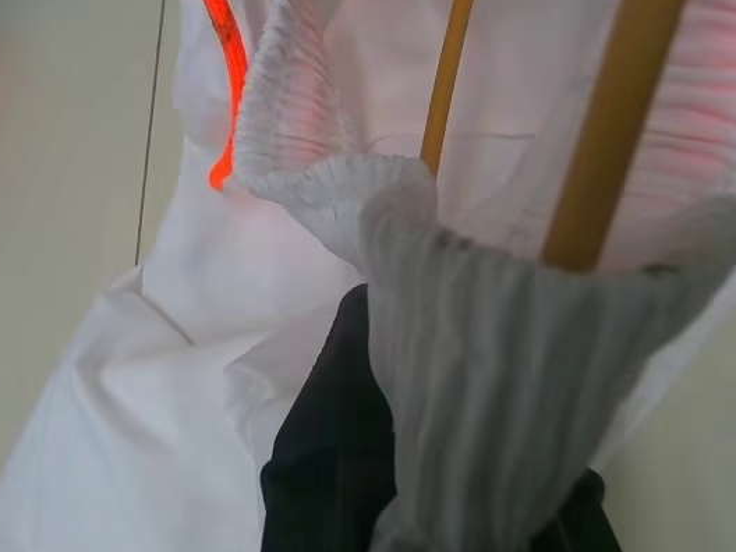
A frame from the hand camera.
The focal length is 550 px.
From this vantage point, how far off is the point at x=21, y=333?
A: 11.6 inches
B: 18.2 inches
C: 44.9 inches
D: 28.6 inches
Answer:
A: 11.6 inches
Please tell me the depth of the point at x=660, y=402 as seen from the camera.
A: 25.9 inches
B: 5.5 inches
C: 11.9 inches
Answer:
B: 5.5 inches
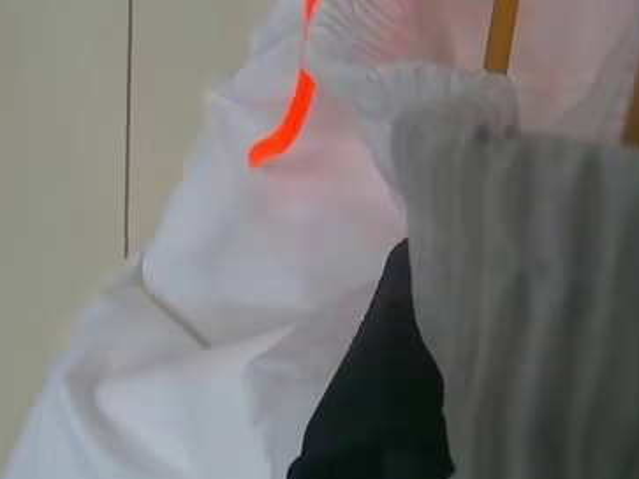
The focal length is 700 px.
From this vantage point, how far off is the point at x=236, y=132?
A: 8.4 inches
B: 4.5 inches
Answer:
A: 8.4 inches
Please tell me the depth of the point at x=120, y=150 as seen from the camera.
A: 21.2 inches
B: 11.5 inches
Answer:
B: 11.5 inches
